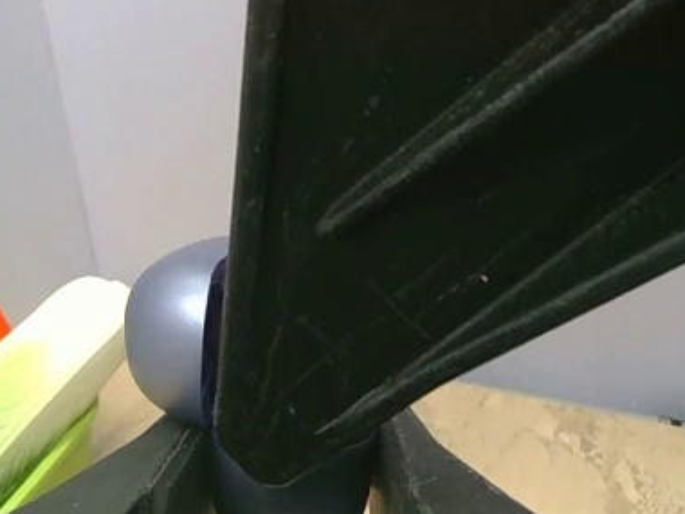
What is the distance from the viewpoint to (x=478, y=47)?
0.238 ft

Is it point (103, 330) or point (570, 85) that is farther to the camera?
point (103, 330)

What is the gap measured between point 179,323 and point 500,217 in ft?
0.17

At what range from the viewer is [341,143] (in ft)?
0.25

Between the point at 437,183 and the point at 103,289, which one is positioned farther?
the point at 103,289

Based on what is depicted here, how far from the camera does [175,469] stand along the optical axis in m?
0.10

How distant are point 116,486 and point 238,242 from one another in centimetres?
3.7

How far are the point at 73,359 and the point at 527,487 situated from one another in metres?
0.35

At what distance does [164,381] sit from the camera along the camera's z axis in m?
0.10

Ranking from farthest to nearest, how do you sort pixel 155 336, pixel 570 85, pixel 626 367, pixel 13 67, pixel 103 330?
pixel 13 67
pixel 626 367
pixel 103 330
pixel 155 336
pixel 570 85

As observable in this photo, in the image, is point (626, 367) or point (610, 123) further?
point (626, 367)

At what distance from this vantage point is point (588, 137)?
7.4 cm

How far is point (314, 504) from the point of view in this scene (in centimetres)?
10.4

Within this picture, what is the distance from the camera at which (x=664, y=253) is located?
7.2 cm

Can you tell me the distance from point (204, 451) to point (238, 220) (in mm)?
49

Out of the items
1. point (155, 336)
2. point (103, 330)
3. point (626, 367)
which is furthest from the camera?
point (626, 367)

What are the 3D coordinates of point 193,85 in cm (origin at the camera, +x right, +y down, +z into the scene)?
(-15.0, -17.2, 71.5)

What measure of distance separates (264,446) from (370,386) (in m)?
0.02

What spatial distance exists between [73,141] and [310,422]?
0.80 m

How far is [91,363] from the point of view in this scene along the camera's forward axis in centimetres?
48.6

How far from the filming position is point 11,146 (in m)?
0.73

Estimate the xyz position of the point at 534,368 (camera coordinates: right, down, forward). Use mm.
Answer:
(188, 110, 684)

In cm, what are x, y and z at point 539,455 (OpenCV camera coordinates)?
(16.1, 16.2, 56.6)
